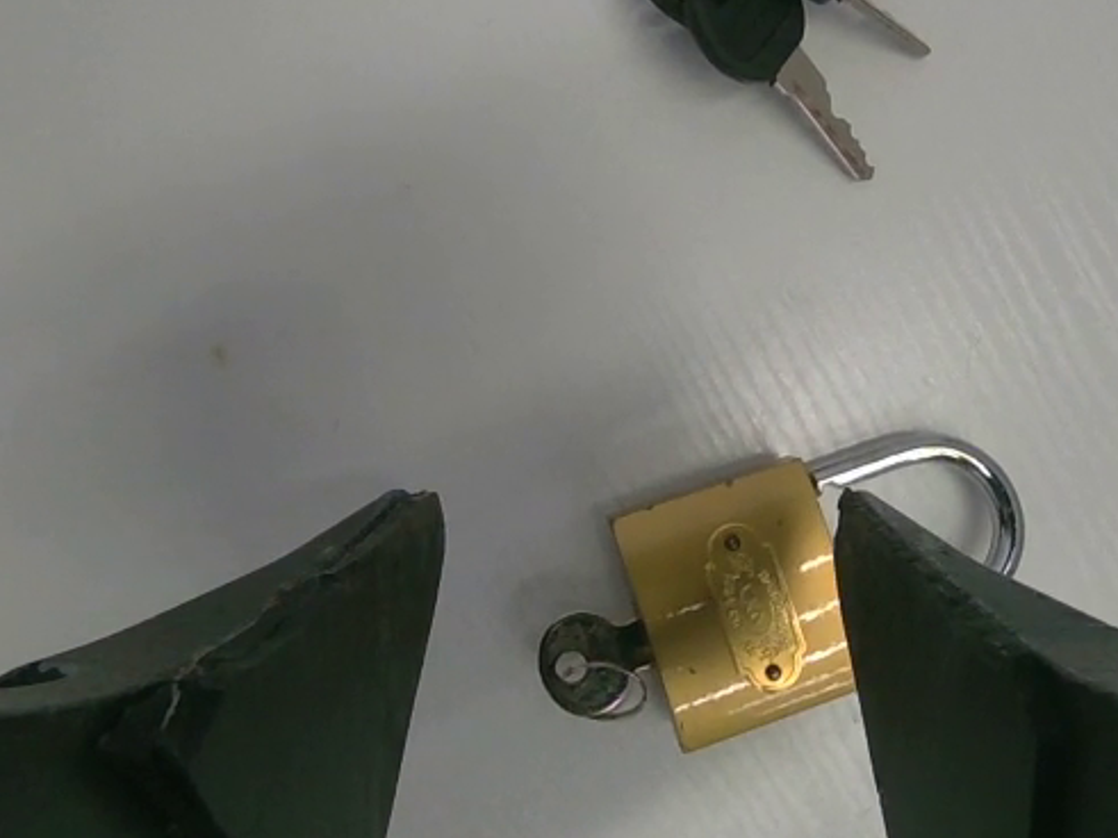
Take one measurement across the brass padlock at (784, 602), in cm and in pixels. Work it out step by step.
True size ≈ 4.6 cm
Opposite edges: (740, 474), (819, 704)
Apparent size = √((819 - 740)² + (704 - 474)²) = 243 px
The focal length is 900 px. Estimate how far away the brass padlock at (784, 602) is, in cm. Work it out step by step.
Depth = focal length · true size / apparent size = 900 · 4.6 / 243 = 17.0 cm
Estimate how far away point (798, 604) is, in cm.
16.8
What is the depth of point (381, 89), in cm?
17.4
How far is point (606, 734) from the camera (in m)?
0.181
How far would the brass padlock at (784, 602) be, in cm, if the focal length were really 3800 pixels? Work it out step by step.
Depth = focal length · true size / apparent size = 3800 · 4.6 / 243 = 71.9 cm
